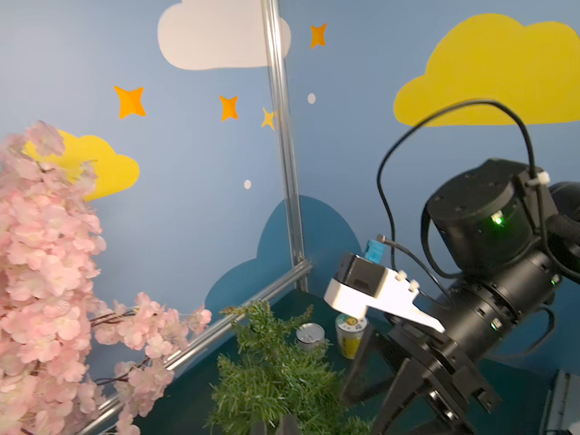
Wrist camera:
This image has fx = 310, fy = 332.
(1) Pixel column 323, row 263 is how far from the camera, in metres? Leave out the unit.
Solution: 1.016
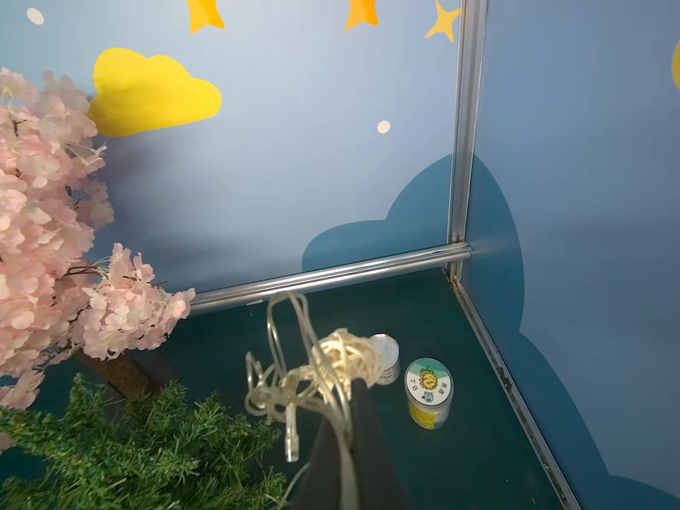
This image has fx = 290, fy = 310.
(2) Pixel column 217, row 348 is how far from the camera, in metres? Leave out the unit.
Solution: 0.764
